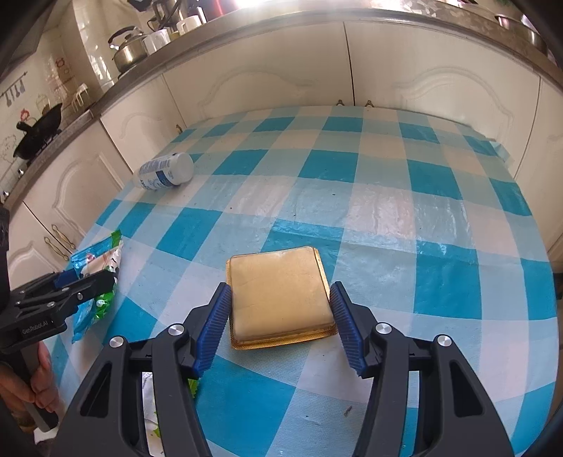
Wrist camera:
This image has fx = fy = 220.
* **more distant: the point at (x=142, y=193) or the point at (x=204, y=407):** The point at (x=142, y=193).
* **the point at (x=247, y=158) depth (from camera):** 25.6 cm.
* **the point at (x=188, y=356) depth estimate:** 6.2 cm.
